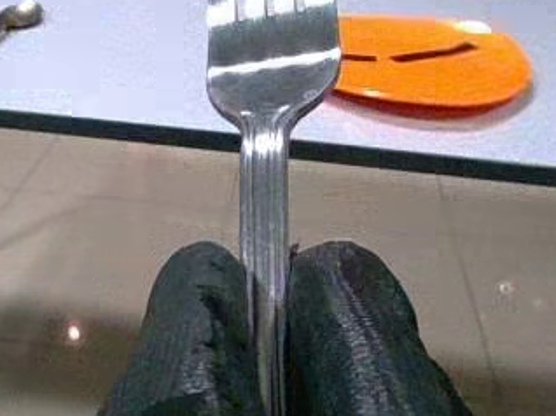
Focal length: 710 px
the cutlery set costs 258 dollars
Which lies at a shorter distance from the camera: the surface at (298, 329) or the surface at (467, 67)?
The surface at (298, 329).

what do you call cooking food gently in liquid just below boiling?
simmering

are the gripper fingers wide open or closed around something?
closed around the handle

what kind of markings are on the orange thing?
dark, narrow slit-like lines

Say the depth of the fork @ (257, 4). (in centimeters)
12.8 cm.

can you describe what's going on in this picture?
a dark two-fingered gripper is holding a shiny metal fork by its handle. behind it is a pale table with a dark edge, with a flat, rounded orange object on it and part of another shiny metal item at the top left. below the table there's a glossy beige tiled floor.

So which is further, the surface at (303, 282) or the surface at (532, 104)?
The surface at (532, 104).

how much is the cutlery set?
the cutlery set costs 258 dollars.

